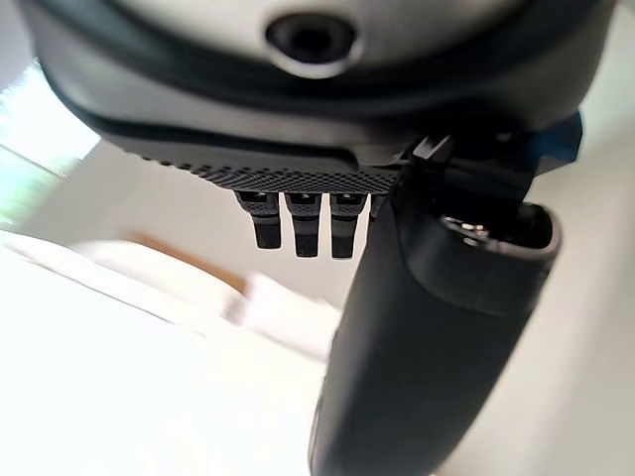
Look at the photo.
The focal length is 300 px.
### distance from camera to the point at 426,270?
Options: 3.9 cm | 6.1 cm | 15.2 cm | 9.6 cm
6.1 cm

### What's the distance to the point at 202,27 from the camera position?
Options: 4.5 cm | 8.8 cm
4.5 cm

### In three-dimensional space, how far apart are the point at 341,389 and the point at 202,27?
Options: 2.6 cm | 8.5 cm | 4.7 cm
8.5 cm

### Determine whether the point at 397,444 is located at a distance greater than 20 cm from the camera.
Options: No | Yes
No

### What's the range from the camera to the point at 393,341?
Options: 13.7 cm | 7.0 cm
7.0 cm

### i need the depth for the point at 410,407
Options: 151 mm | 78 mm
78 mm

